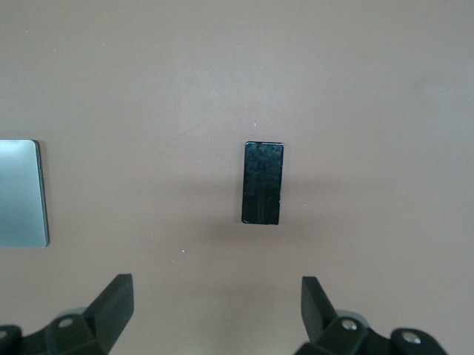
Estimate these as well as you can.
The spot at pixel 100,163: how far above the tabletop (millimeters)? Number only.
0
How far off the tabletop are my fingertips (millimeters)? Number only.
389
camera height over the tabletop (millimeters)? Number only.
541
